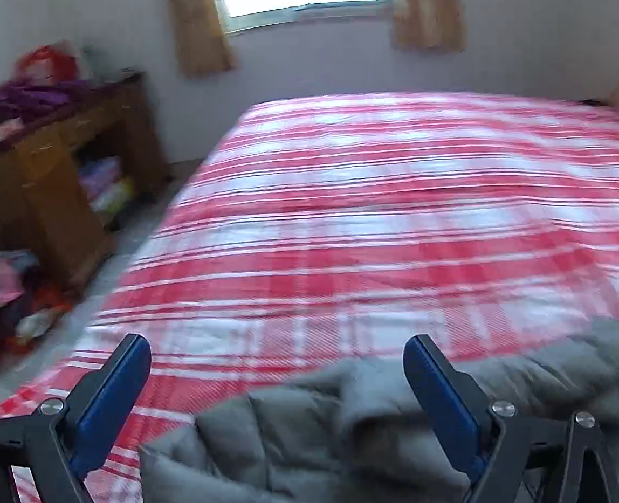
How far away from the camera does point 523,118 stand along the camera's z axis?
76.3 centimetres

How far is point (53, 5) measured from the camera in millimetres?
1273

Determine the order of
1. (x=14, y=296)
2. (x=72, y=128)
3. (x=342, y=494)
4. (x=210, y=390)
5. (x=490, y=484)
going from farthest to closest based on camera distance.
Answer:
(x=72, y=128), (x=14, y=296), (x=210, y=390), (x=342, y=494), (x=490, y=484)

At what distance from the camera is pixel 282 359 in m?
0.268

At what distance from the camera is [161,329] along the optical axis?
30.6 centimetres

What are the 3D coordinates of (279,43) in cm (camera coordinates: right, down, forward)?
(-14.4, -115.1, 160.2)

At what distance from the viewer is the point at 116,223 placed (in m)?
1.625

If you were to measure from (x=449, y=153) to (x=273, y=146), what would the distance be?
0.361m

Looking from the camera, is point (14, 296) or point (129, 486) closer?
point (129, 486)

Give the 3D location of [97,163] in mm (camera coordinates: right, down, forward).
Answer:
(-1101, -468, 1470)

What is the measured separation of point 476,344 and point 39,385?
42.9 cm

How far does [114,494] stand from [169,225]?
38.1 centimetres

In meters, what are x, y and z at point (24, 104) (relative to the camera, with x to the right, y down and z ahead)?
(-1.185, -0.630, 0.932)

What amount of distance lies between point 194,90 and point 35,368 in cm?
169.7

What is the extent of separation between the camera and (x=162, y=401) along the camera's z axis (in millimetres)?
239

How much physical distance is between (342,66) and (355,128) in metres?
1.202

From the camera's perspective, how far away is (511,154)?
0.554 meters

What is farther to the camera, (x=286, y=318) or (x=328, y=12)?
(x=328, y=12)

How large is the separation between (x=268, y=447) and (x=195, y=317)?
0.166 meters

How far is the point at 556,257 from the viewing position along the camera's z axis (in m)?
0.320

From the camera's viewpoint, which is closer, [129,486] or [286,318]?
[129,486]

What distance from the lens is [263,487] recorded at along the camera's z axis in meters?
0.171

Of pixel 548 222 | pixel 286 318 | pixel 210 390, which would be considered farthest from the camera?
pixel 548 222
